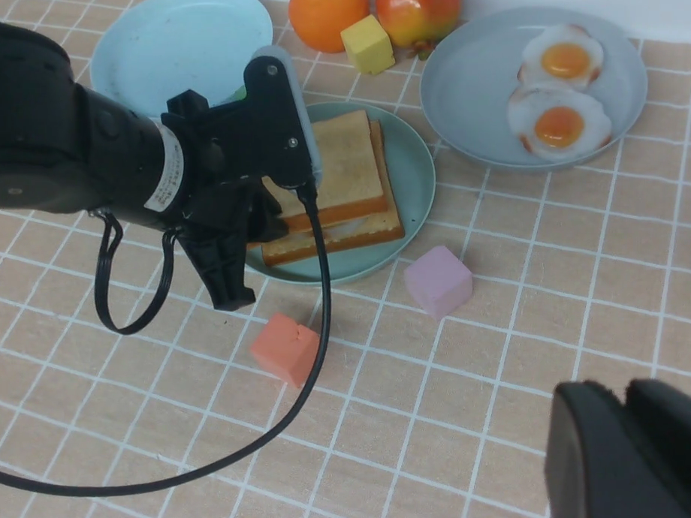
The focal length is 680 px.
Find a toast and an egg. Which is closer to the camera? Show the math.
Toast: pixel (375, 229), depth ≈ 53.2 cm
Egg: pixel (562, 52), depth ≈ 60.6 cm
Compare the depths: 53.2 < 60.6
Answer: toast
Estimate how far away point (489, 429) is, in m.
0.458
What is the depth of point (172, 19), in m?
0.735
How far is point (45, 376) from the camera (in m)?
0.535
